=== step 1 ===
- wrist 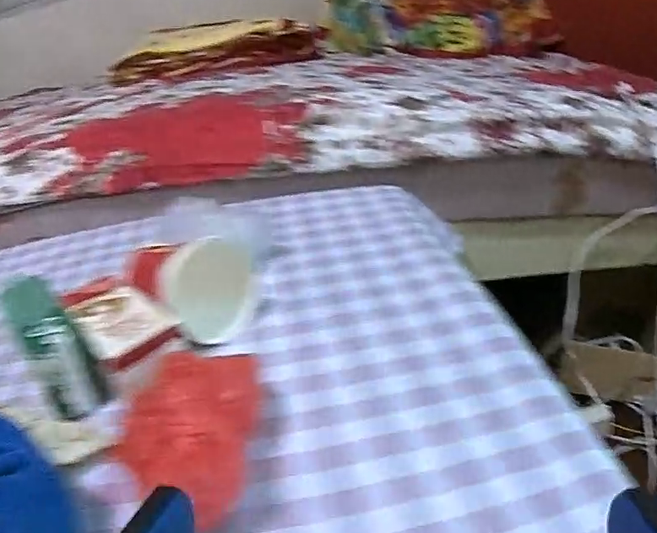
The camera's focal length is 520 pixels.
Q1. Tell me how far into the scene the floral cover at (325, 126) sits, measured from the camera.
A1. 59.1cm

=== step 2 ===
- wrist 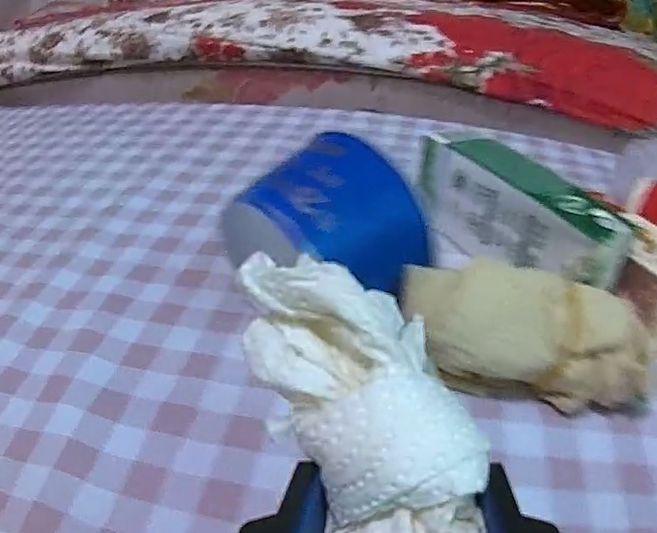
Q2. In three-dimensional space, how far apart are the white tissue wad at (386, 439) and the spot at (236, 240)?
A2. 12.3cm

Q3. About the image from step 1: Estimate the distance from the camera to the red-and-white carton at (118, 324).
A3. 30.1cm

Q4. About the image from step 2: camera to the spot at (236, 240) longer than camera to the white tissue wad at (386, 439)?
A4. yes

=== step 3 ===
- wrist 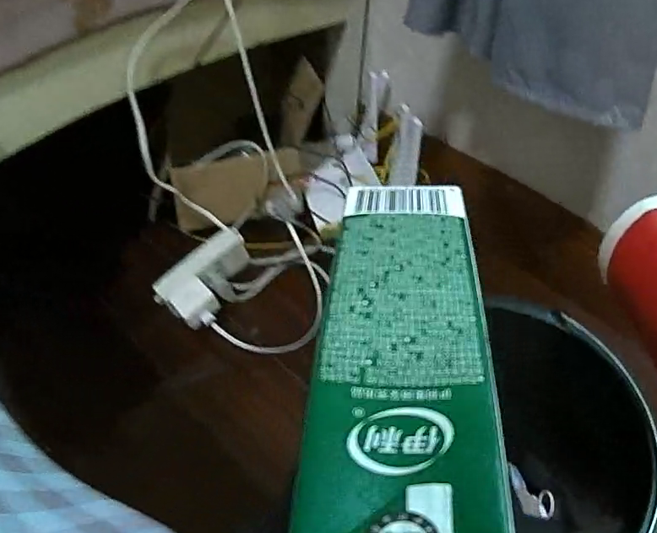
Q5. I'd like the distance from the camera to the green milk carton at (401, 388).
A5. 9.7cm

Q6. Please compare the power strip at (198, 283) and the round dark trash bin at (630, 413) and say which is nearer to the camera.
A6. the round dark trash bin

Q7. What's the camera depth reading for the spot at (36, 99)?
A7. 50.0cm

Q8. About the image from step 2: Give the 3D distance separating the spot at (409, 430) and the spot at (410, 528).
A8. 2.1cm

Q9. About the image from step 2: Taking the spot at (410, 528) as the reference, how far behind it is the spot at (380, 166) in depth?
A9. 9.1cm

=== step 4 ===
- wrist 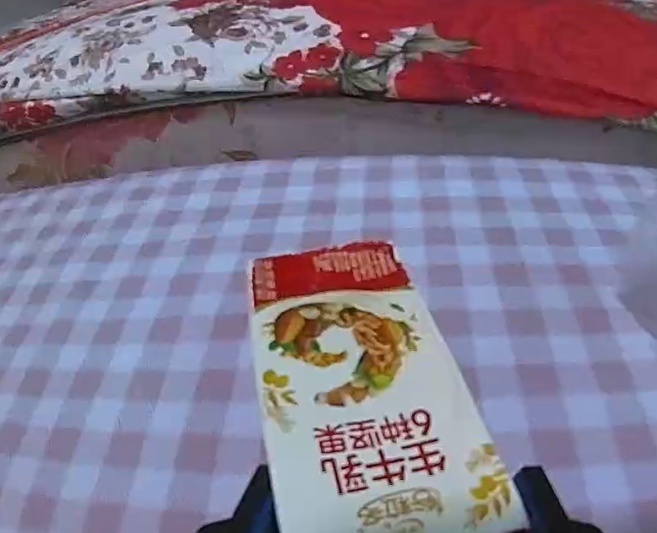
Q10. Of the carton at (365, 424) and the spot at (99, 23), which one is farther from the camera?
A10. the spot at (99, 23)

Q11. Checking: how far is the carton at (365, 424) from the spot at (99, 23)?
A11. 41.4cm

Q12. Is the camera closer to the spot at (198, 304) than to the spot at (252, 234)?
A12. yes

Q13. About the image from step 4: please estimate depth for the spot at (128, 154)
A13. 35.5cm

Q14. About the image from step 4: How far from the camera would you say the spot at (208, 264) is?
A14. 24.1cm

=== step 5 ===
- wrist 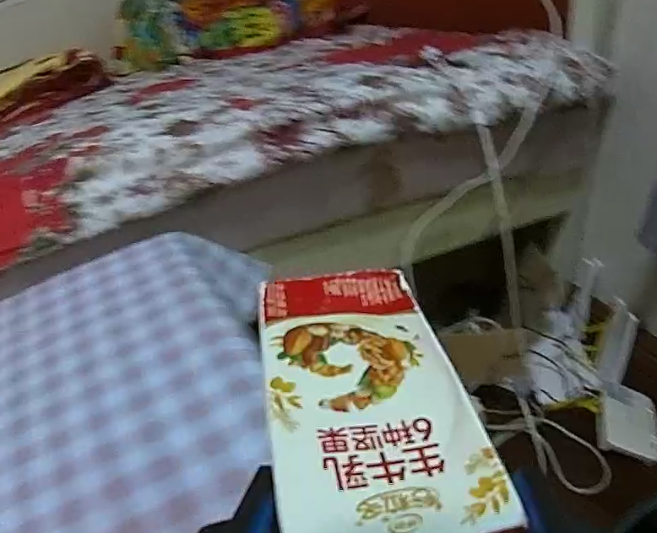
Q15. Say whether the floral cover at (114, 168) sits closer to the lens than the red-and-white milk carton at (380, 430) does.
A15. no

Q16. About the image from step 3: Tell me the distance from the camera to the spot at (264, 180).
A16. 75.8cm

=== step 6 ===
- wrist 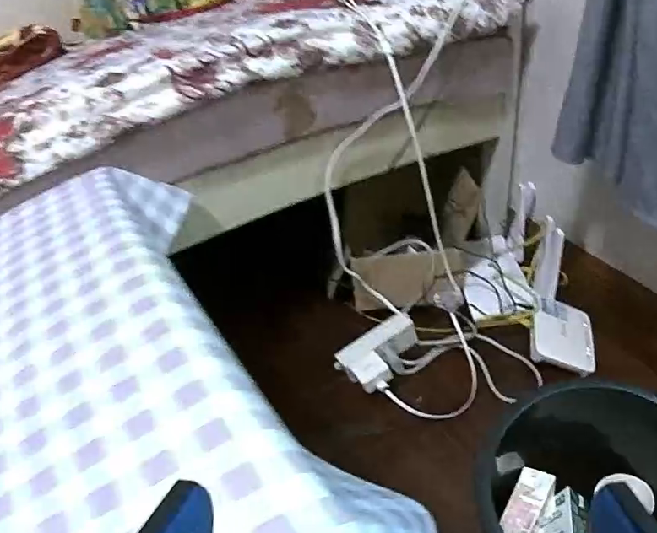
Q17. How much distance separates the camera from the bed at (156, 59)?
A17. 61.0cm

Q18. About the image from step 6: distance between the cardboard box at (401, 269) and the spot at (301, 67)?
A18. 39.8cm

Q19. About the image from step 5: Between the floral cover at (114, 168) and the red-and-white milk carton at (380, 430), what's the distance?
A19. 47.0cm

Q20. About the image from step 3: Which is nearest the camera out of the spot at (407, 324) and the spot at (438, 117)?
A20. the spot at (407, 324)

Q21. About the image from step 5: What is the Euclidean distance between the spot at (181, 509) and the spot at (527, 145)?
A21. 69.7cm

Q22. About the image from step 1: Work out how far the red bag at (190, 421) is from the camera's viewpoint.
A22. 21.0cm

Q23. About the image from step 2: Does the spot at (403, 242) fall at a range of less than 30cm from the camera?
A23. yes

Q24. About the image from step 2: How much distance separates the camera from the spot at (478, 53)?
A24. 48.3cm

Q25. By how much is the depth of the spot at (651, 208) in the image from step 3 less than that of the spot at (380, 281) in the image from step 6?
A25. 72.4cm

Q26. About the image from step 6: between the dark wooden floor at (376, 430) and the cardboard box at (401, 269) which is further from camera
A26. the cardboard box

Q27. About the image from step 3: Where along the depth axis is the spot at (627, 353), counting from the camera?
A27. 62.4cm

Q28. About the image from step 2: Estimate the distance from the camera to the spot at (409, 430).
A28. 10.4cm

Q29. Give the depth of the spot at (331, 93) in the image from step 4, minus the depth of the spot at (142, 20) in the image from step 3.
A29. -22.1cm

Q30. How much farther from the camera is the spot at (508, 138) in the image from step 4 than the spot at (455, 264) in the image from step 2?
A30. 4.3cm

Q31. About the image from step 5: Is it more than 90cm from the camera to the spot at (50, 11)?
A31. yes

